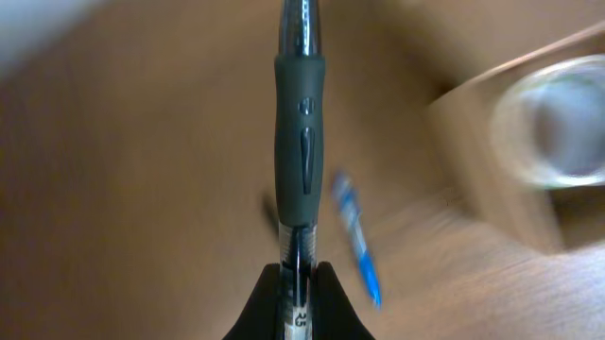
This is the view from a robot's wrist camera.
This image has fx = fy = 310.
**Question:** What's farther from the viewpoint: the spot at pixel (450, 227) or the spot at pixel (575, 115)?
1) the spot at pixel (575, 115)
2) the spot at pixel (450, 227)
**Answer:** 2

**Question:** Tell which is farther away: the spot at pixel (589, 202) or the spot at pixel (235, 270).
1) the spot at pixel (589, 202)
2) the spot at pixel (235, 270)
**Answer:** 2

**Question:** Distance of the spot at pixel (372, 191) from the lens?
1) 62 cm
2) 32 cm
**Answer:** 2

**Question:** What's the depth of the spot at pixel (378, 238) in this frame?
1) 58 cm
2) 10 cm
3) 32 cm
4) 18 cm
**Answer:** 3

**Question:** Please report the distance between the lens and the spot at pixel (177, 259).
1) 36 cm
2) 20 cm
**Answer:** 1

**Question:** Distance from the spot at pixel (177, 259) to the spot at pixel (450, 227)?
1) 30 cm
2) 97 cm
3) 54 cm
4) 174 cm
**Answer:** 1

